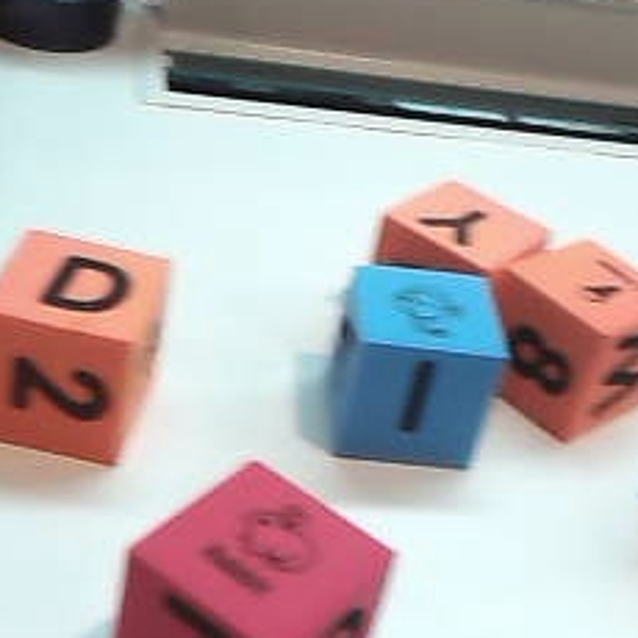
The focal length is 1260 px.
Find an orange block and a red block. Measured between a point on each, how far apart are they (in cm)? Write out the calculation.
Orange block: at (73, 312), depth ≈ 39.0 cm
Red block: at (256, 583), depth ≈ 31.1 cm
Gap in the image plane ≈ 9.1 cm
Depth gap = 39.0 - 31.1 = 7.9 cm
Total distance = √(gap in the image plane² + depth gap²) = √(9.1² + 7.9²) = 12.1 cm
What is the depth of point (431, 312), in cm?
43.2
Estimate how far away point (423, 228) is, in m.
0.481
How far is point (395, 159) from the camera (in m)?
0.643
